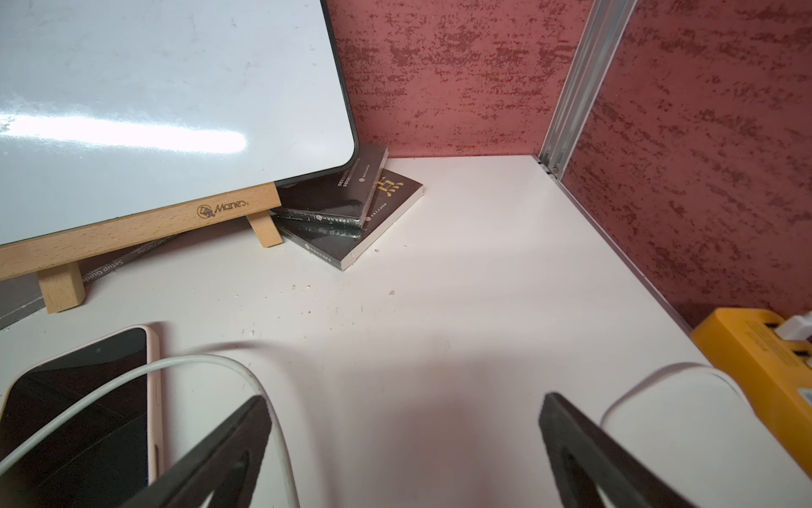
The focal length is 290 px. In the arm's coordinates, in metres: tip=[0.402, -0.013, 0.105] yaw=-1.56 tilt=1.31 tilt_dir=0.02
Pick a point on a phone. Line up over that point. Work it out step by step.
Phone: pixel (97, 461)
Spot straight below the gripper: (402, 484)
Gap right in the picture ≈ -0.169 m
Gap up in the picture ≈ 0.006 m
Picture right, in the arm's axes = (cos(yaw), sin(yaw)) = (cos(-1.56), sin(-1.56)) = (0.011, -1.000)
Picture up, in the arm's axes = (-sin(yaw), cos(yaw)) = (1.000, 0.011)
Move = gap right · picture right + gap up · picture up = -0.169 · (0.011, -1.000) + 0.006 · (1.000, 0.011) = (0.004, 0.169) m
Target = tip + move = (0.402, -0.013) + (0.004, 0.169) = (0.406, 0.156) m
Distance to move = √(0.004² + 0.169²) = 0.169 m
Lined up before the move (within 0.02 m)? 0.169 ≥ 0.02, so no
